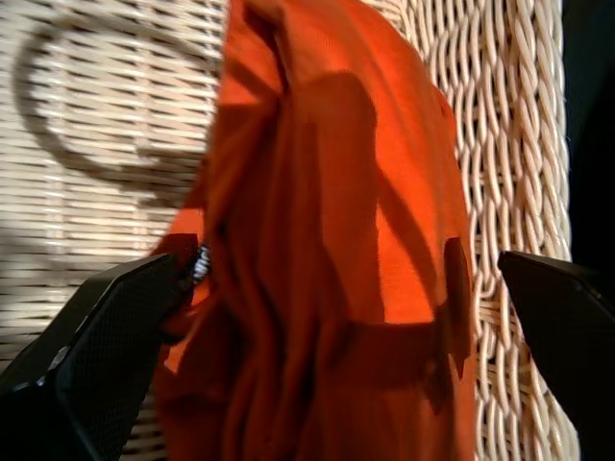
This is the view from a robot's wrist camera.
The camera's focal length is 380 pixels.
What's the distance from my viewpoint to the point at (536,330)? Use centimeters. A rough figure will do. I'd say 9 cm.
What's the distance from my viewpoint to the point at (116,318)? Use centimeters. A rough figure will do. I'd say 7 cm.
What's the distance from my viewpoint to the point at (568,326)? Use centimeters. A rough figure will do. I'd say 8 cm.
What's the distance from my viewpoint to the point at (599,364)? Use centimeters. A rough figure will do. I'd say 7 cm.
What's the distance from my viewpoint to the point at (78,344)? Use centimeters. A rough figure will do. I'd say 6 cm.
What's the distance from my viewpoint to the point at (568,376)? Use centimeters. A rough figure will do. I'd say 8 cm.
